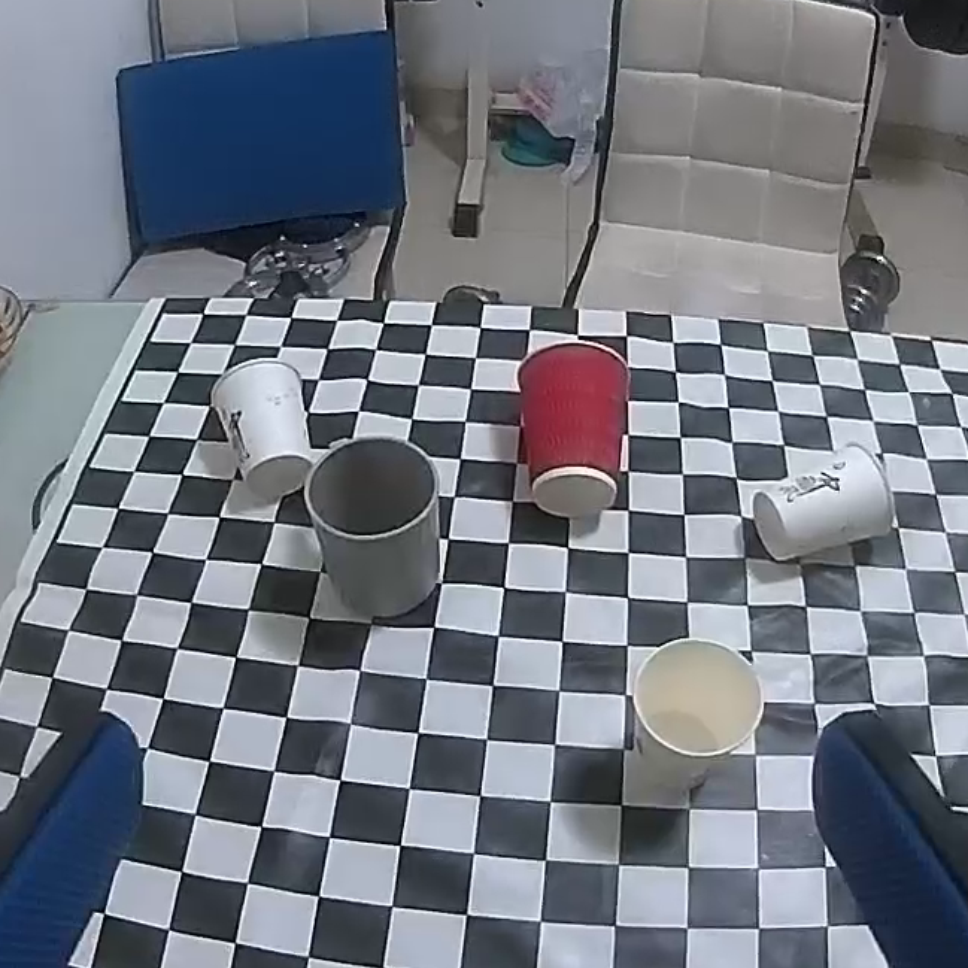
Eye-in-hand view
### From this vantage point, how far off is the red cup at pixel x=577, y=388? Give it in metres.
0.677 metres

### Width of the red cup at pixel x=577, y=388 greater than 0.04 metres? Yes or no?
Yes

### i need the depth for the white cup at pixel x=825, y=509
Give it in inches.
24.5 inches

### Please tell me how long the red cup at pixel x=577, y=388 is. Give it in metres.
0.134 metres

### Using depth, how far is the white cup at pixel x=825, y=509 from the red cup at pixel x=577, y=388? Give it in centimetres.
20.2 centimetres

